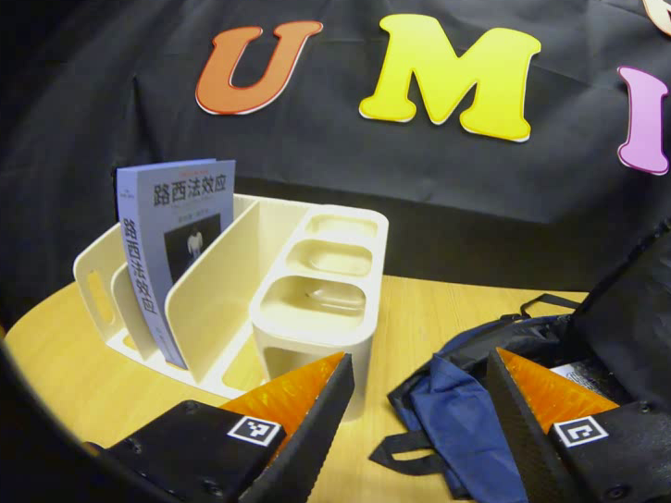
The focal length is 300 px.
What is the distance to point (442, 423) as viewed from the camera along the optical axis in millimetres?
228

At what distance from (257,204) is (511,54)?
0.571 metres

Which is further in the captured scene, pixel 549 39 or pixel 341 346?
pixel 549 39

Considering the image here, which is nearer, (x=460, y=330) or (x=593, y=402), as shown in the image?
(x=593, y=402)

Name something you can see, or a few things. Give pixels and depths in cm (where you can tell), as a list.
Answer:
- cream bookshelf (302,303)
- white book (577,374)
- black strap (403,453)
- table (412,313): 47.0 cm
- blue-grey book (171,240)

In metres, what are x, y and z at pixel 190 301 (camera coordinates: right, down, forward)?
(-0.148, 0.056, 0.262)

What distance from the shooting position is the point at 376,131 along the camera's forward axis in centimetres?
51.6

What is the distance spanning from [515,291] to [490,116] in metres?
0.425

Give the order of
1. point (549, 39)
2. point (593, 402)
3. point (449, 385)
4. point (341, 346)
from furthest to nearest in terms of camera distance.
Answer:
point (549, 39) → point (449, 385) → point (341, 346) → point (593, 402)

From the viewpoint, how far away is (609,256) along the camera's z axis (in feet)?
1.421

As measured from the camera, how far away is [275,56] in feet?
1.673

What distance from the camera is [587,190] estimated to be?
1.317 ft

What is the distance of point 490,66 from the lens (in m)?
0.404

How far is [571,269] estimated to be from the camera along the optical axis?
0.484 meters

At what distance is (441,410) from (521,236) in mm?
430

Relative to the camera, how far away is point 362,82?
490mm

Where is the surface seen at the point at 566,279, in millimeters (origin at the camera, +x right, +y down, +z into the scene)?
(502, 83, 498)

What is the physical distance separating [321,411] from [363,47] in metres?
0.647
